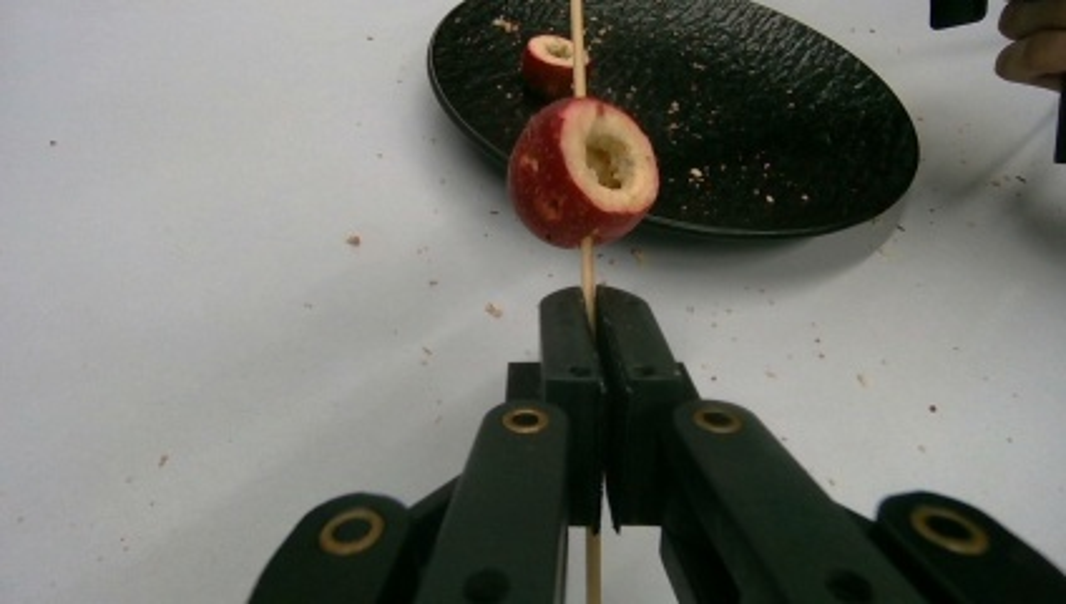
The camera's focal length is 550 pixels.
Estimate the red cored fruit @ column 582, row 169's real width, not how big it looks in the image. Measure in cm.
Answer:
about 2.5cm
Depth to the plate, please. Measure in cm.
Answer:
about 24.1cm
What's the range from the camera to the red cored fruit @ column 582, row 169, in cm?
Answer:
about 8.6cm
